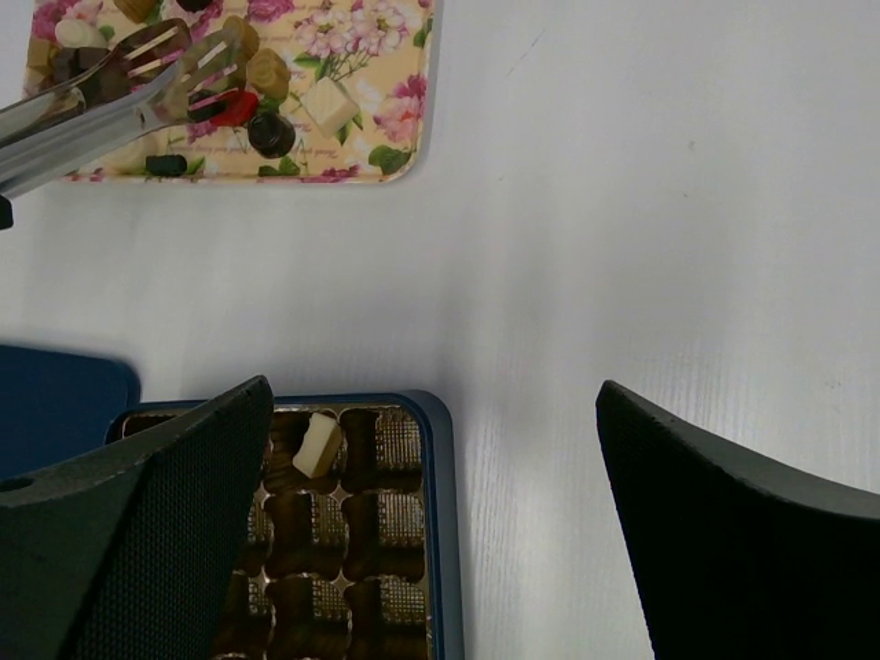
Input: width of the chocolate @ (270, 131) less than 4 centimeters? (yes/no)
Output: Yes.
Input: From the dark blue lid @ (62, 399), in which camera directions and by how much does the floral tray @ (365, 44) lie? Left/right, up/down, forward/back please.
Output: Right by 21.1 centimeters, up by 22.7 centimeters and back by 2.7 centimeters.
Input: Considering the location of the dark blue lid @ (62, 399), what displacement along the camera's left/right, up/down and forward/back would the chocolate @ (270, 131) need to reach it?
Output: Left by 15.4 centimeters, down by 17.0 centimeters and forward by 3.5 centimeters.
